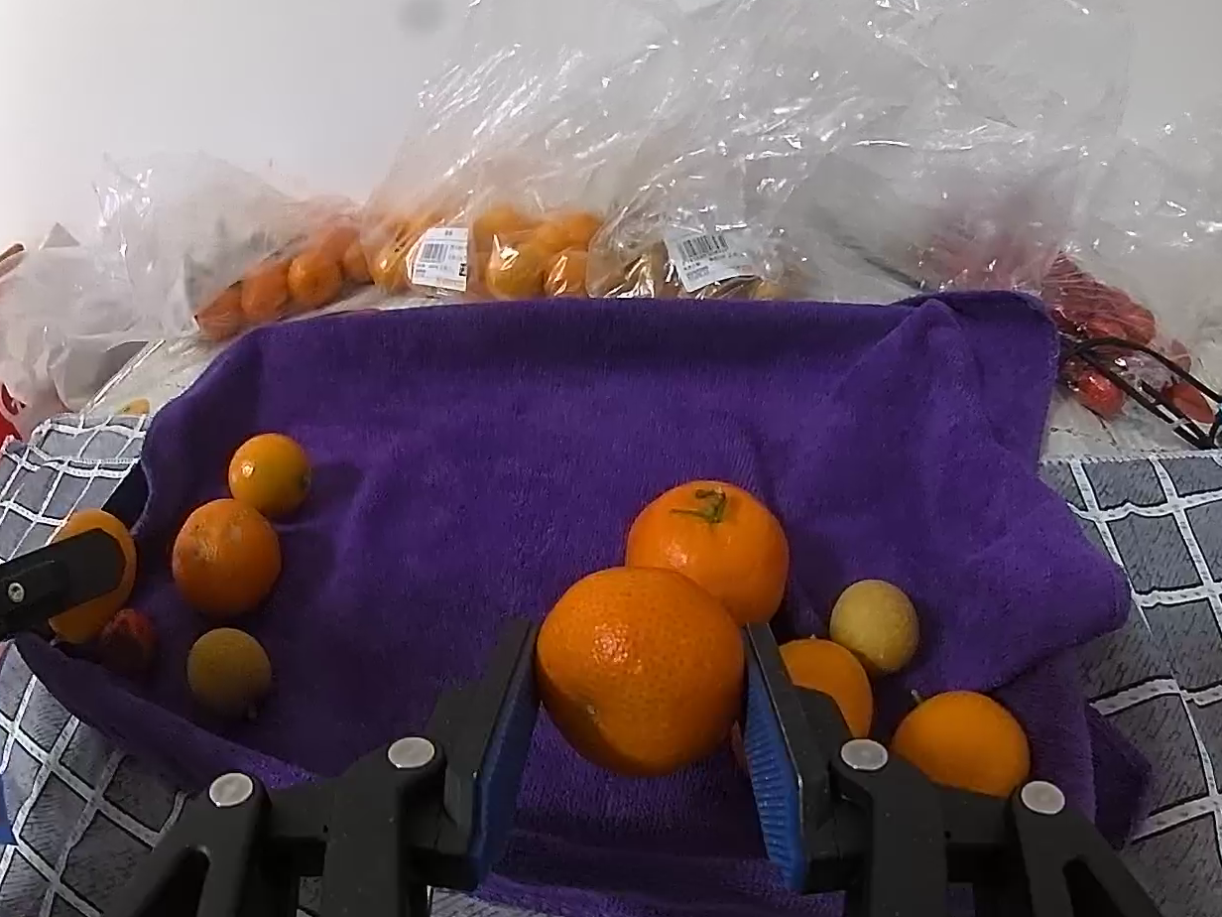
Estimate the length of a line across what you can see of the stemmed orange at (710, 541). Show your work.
Physical span: about 4.1 cm
Edge pixels: (645, 507), (787, 581)
Span in pixels = sqrt((787 - 645)^2 + (581 - 507)^2) = 160 px
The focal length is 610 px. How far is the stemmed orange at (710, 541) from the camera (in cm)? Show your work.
Distance = focal length * physical span / span in pixels = 610 * 4.1 / 160 = 15.6 cm
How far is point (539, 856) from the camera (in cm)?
9.6
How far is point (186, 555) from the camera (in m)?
0.162
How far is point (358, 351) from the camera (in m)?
0.263
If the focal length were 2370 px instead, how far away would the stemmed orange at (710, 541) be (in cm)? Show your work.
Distance = focal length * physical span / span in pixels = 2370 * 4.1 / 160 = 60.7 cm
